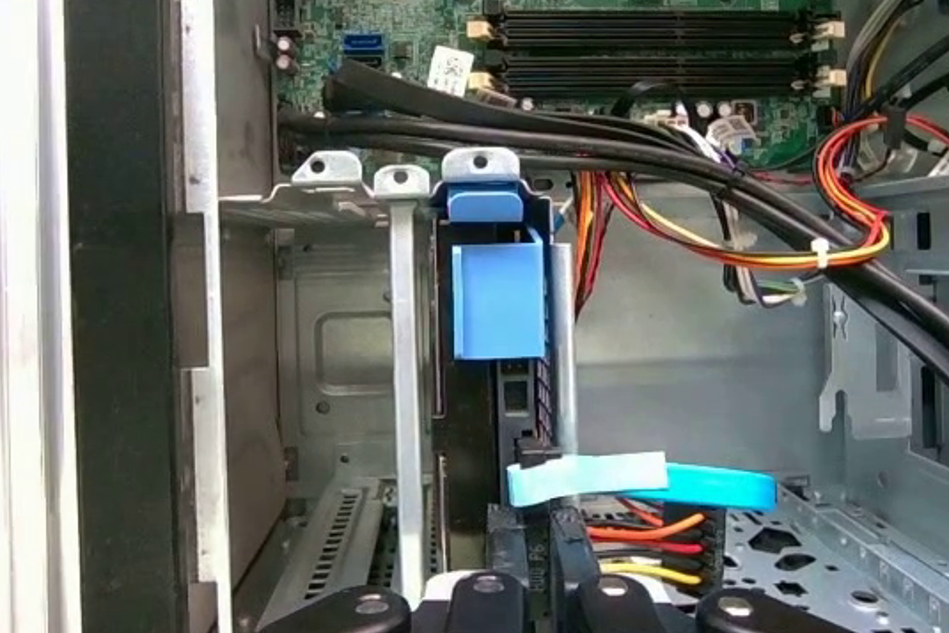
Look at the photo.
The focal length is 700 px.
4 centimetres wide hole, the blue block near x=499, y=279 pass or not Yes
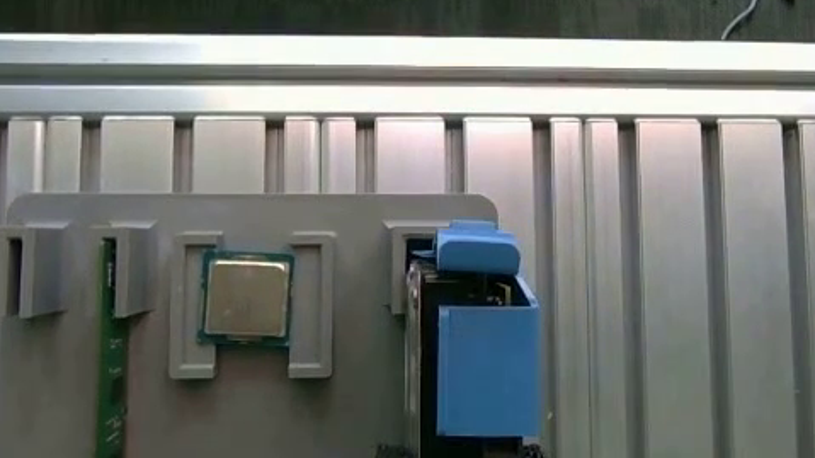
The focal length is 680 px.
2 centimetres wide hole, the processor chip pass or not No
